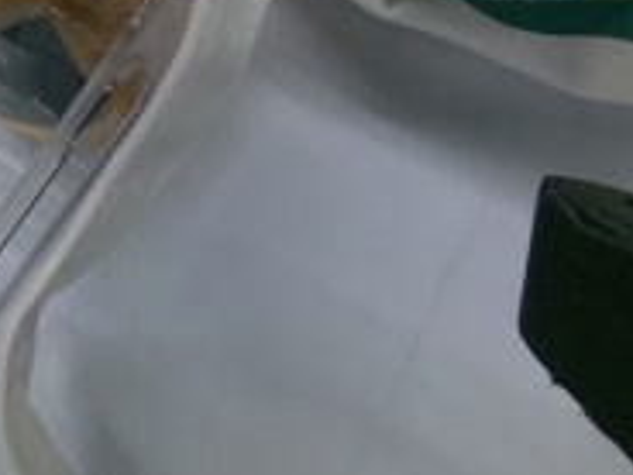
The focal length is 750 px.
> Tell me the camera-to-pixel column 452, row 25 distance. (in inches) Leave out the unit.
6.6
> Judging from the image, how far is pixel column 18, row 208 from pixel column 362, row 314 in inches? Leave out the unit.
3.8
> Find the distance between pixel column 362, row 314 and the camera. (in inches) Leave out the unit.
8.0
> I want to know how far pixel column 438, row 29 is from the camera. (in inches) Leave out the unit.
6.7
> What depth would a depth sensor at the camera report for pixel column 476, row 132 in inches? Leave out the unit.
8.1
